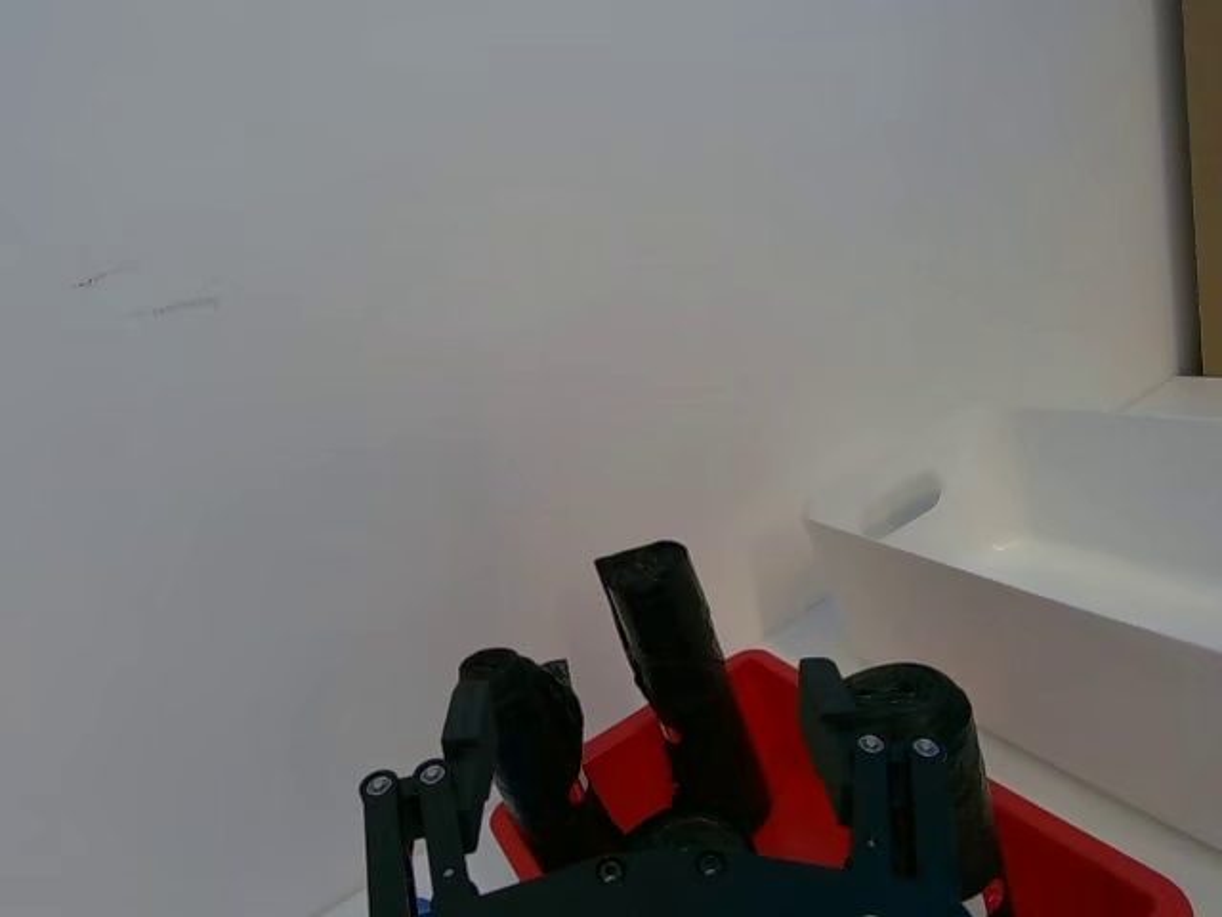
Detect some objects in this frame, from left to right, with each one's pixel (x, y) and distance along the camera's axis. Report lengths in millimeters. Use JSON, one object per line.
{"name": "black cylindrical bottle", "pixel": [539, 721], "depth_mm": 335}
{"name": "black cylindrical bottle", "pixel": [655, 595], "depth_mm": 360}
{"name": "red plastic bin", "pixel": [1054, 868], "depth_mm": 282}
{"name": "white plastic bin", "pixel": [1064, 570], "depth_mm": 534}

